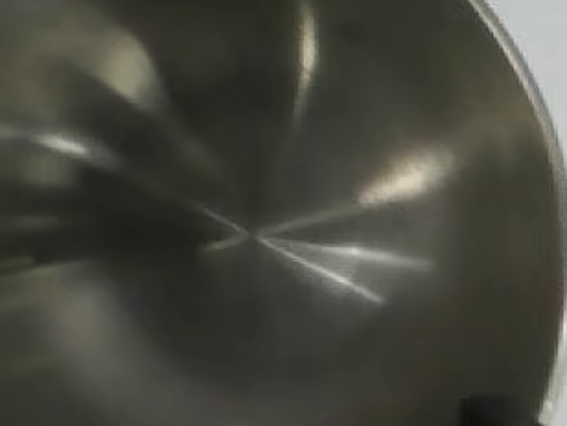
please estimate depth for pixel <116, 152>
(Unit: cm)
31.7 cm
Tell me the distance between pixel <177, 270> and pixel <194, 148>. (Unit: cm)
4.2 cm
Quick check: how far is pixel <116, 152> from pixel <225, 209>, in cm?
4.2 cm
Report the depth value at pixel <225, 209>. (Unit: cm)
31.3 cm
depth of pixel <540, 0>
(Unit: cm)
30.0 cm
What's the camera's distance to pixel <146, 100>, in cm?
31.1 cm
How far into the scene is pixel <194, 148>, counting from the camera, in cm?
31.3 cm
